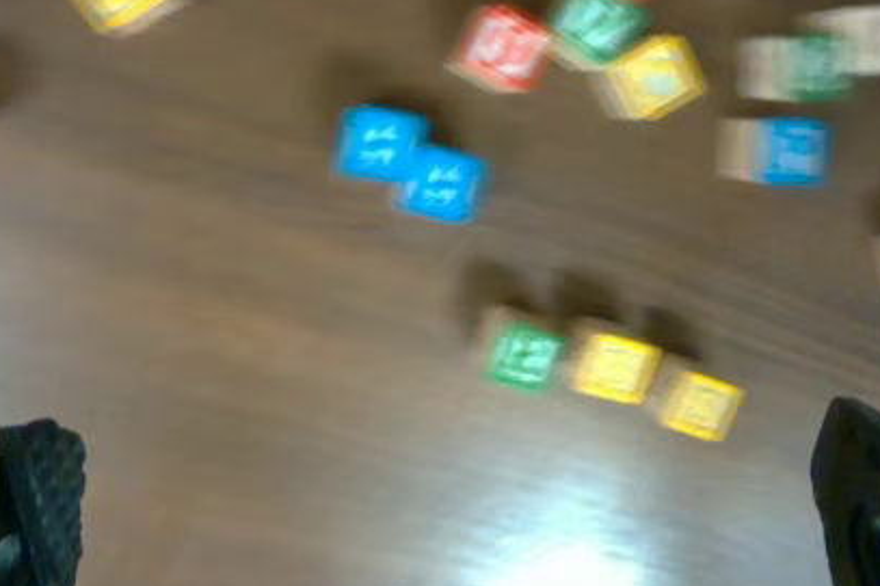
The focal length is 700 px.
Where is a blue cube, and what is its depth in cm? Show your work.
Location: (379, 130)
Edge pixels: (341, 138), (416, 150)
Size in the image = sqrt((416 - 341)**2 + (150 - 138)**2) = 76 px
True size ~ 3.4 cm
Distance = focal length * true size / size in the image = 700 * 3.4 / 76 = 31.3 cm
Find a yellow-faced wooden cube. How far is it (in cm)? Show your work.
Location: (654, 81)
Edge pixels: (634, 49), (666, 112)
Size in the image = sqrt((666 - 634)**2 + (112 - 49)**2) = 71 px
True size ~ 3.4 cm
Distance = focal length * true size / size in the image = 700 * 3.4 / 71 = 33.5 cm
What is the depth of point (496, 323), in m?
0.362
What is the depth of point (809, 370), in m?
0.393
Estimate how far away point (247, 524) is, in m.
0.366
